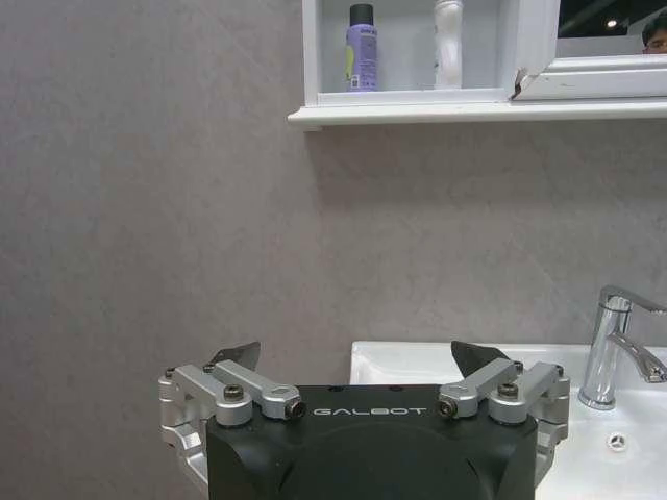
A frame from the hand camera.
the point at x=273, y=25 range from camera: 64.4 cm.
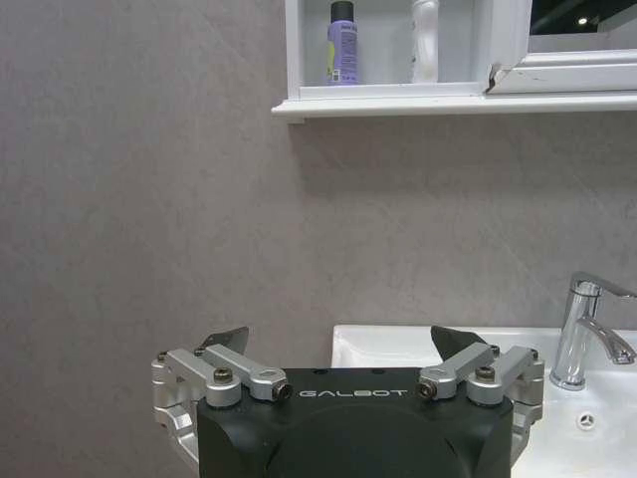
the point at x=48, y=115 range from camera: 70.6 cm.
